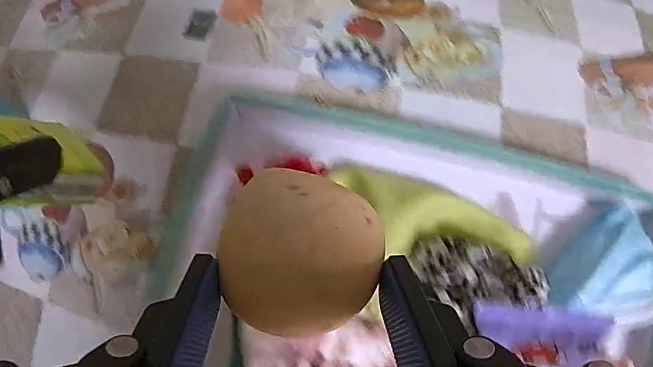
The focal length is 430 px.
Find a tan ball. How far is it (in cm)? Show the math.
Location: (300, 247)
Endpoints: (281, 336), (317, 176)
Size in the image = √((317 - 281)² + (336 - 176)²) = 164 px
Actual size ≈ 4.7 cm
Distance from the camera = focal length × actual size / size in the image = 430 × 4.7 / 164 = 12.3 cm
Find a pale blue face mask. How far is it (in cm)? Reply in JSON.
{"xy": [604, 269], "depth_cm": 18.1}
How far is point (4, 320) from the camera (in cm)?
23.4
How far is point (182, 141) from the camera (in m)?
0.267
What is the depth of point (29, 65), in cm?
30.7
